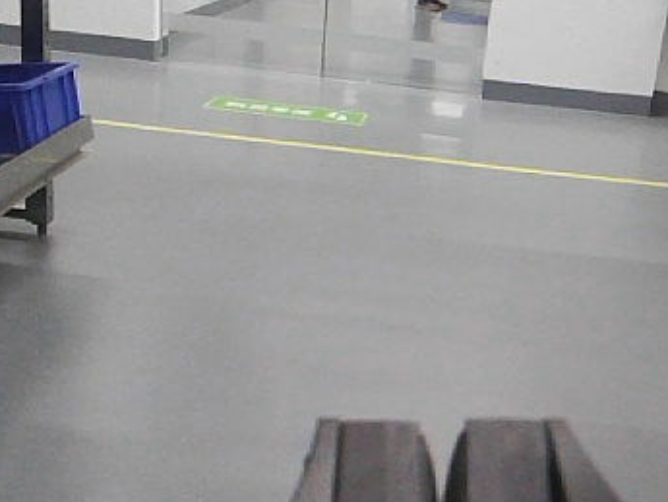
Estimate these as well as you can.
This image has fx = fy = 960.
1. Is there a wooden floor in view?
Nope.
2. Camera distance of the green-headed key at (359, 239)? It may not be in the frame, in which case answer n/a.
n/a
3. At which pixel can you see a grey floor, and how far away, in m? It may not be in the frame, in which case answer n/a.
(306, 282), 2.6 metres
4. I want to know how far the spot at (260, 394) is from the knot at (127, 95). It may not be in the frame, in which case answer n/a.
n/a
